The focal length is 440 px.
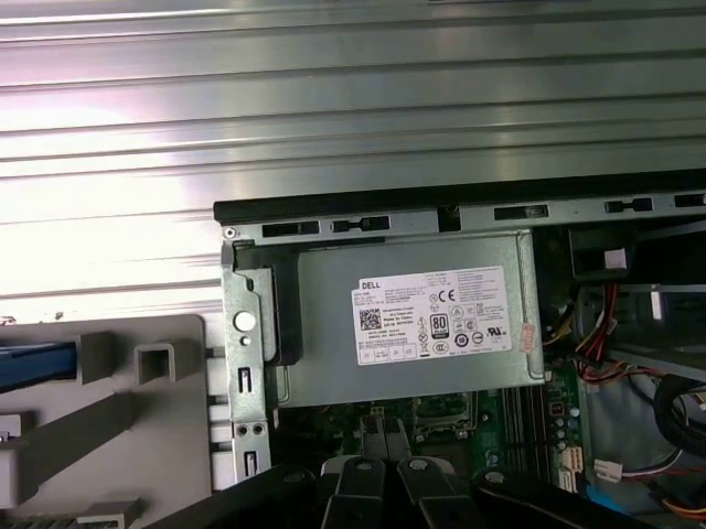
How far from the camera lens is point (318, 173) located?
0.38m

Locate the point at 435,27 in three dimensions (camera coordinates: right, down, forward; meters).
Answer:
(0.074, -0.218, 0.388)

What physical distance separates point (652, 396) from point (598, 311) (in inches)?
3.82

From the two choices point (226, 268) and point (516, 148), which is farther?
point (516, 148)

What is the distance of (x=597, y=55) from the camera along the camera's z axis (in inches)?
15.42

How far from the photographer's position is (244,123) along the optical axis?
379mm

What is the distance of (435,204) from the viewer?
209mm

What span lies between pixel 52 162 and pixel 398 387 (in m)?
0.36

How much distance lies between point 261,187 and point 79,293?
0.18 meters

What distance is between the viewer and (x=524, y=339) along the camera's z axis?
0.22 metres

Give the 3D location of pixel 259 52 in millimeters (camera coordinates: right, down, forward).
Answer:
(-82, -192, 382)

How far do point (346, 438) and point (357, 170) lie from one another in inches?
8.78

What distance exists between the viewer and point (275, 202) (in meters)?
0.21

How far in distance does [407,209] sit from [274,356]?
93 mm

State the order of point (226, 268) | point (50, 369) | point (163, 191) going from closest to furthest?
point (226, 268)
point (50, 369)
point (163, 191)

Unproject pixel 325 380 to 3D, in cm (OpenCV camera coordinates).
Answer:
(-1.3, 5.4, 21.4)

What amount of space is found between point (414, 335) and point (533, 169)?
9.67 inches

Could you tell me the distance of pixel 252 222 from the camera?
206 mm

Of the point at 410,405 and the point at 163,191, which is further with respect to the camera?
the point at 163,191

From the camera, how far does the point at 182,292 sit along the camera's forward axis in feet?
1.22

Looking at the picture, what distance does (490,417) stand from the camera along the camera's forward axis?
1.165 feet

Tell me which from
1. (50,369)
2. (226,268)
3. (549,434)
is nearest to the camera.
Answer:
(226,268)

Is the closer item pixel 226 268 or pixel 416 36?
pixel 226 268
